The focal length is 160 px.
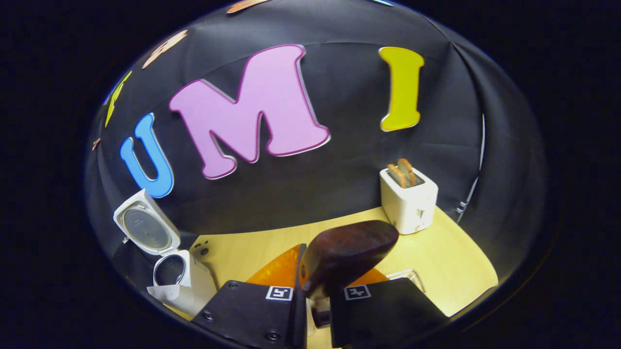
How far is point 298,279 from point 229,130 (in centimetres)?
35.1

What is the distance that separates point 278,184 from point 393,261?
0.400 m

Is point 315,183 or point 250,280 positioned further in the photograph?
point 315,183

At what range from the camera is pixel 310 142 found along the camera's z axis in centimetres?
35.7

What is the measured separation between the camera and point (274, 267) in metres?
0.095

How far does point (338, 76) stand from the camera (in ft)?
0.884

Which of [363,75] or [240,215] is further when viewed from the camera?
[240,215]

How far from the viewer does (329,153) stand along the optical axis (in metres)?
0.392

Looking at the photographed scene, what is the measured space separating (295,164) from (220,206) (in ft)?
1.049

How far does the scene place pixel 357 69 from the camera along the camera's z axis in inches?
10.21

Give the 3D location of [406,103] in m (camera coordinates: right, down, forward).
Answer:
(0.260, -0.237, 0.321)

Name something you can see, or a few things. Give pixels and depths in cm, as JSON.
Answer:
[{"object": "wooden spoon", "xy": [347, 257], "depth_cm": 5.5}]

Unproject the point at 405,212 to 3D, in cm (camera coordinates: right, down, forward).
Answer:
(24.5, 9.7, 34.9)

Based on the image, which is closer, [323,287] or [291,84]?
[323,287]

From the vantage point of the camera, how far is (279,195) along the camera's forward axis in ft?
1.499

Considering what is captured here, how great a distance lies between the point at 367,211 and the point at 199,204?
62.4 centimetres

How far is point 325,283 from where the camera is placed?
0.061 m

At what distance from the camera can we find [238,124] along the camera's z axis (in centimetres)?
30.2
